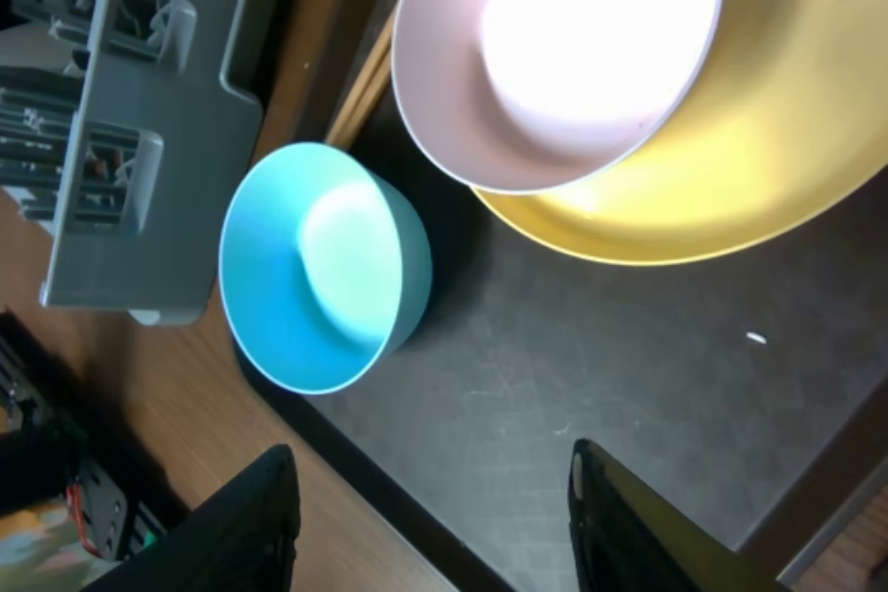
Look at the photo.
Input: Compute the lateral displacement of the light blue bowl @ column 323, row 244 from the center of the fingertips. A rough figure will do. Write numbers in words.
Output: Six centimetres left
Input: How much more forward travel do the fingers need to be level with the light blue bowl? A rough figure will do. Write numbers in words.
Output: Twenty-two centimetres
